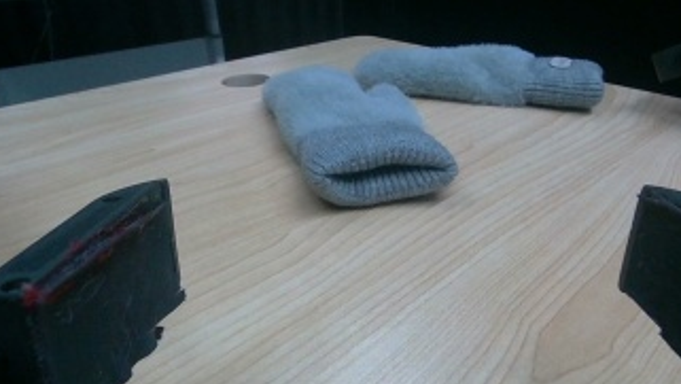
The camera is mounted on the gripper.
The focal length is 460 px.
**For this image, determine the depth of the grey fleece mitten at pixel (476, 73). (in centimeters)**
39.8 cm

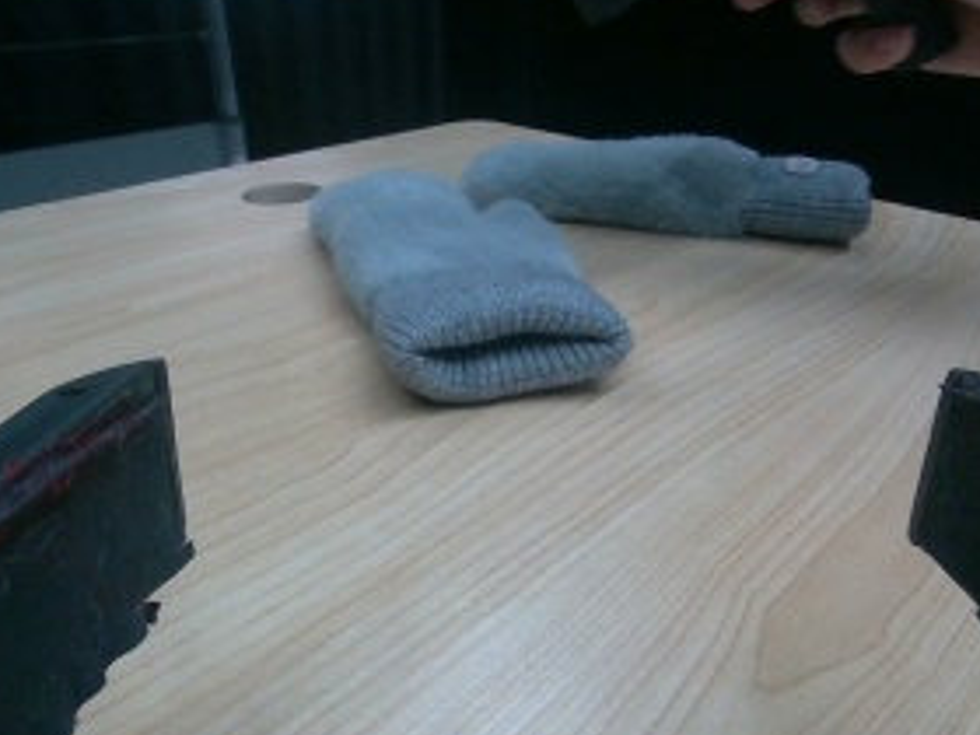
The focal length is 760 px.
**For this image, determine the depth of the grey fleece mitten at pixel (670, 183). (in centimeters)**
39.9 cm

